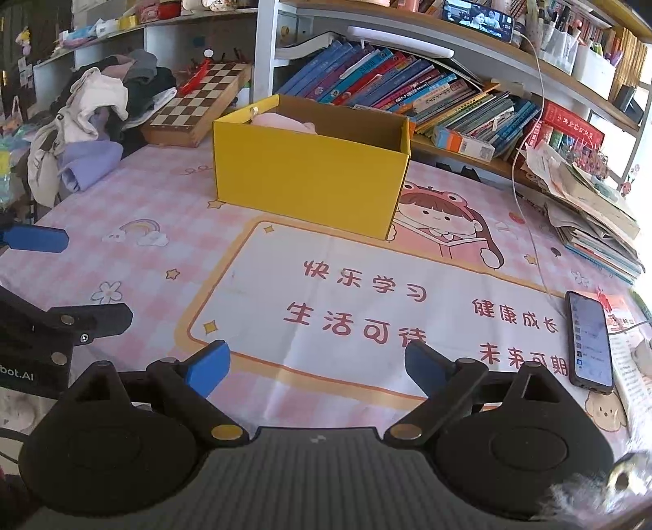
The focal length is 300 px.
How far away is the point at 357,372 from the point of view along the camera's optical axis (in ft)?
0.791

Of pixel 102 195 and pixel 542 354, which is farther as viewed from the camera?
pixel 102 195

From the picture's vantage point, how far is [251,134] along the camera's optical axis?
324mm

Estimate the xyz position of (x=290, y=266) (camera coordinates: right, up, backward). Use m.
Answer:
(-0.026, 0.006, -0.324)

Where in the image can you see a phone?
(591, 341)

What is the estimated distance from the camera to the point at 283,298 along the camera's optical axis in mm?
291

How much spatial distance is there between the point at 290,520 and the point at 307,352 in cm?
22.1

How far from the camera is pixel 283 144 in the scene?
323 mm

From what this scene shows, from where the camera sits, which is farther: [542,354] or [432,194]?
[432,194]

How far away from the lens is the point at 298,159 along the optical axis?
1.087 feet

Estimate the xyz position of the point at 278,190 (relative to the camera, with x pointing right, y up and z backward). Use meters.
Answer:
(-0.044, 0.100, -0.366)

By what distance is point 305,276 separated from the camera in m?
0.316

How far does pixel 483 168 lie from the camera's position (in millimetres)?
582

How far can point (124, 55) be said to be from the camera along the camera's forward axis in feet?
1.798

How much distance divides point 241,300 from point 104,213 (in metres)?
0.277

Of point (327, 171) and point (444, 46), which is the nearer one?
point (327, 171)

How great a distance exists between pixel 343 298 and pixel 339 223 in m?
0.115

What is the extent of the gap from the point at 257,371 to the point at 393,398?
0.367 feet
